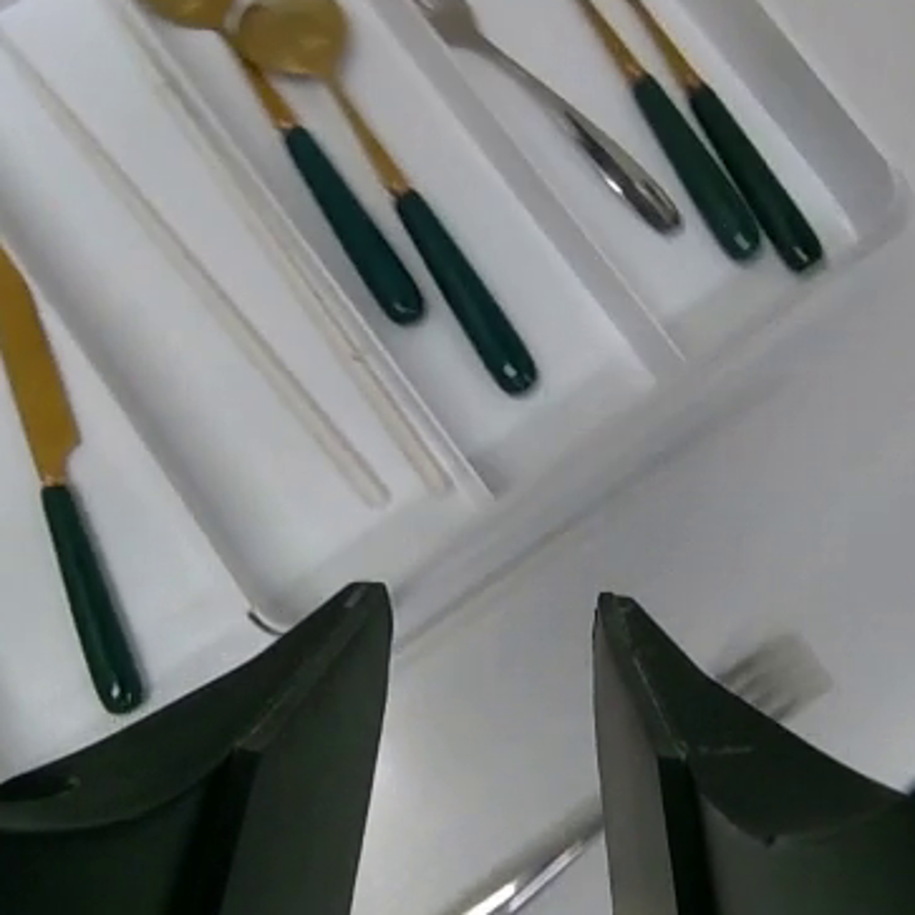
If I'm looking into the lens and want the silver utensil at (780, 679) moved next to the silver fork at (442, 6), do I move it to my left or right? Right
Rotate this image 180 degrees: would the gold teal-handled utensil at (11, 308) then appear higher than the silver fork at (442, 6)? Yes
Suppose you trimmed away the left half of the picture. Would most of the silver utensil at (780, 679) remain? Yes
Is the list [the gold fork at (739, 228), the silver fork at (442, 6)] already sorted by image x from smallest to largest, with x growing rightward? No
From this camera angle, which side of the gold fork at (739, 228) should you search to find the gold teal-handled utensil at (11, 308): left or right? Left
